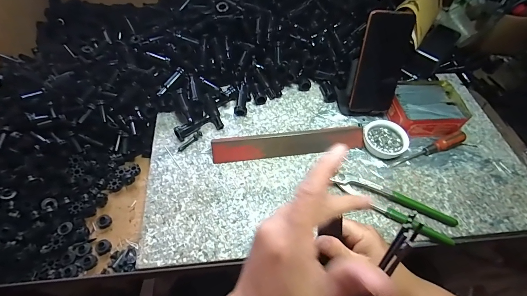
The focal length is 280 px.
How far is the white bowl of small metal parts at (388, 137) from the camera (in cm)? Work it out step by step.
Edge pixels: (363, 139), (409, 139)
Real size parallel to the image plane ≈ 8.0 cm
Size in the image = 409 - 363 = 46 px
Depth = focal length * real size / size in the image = 280 * 8.0 / 46 = 48.7 cm
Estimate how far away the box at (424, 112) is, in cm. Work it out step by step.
Edge pixels: (386, 114), (471, 115)
Real size parallel to the image plane ≈ 16.0 cm
Size in the image = sqrt((471 - 386)^2 + (115 - 114)^2) = 85 px
Depth = focal length * real size / size in the image = 280 * 16.0 / 85 = 52.7 cm
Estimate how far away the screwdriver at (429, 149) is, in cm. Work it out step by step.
Edge pixels: (389, 166), (466, 135)
Real size parallel to the image plane ≈ 14.2 cm
Size in the image = sqrt((466 - 389)^2 + (166 - 135)^2) = 83 px
Depth = focal length * real size / size in the image = 280 * 14.2 / 83 = 47.9 cm
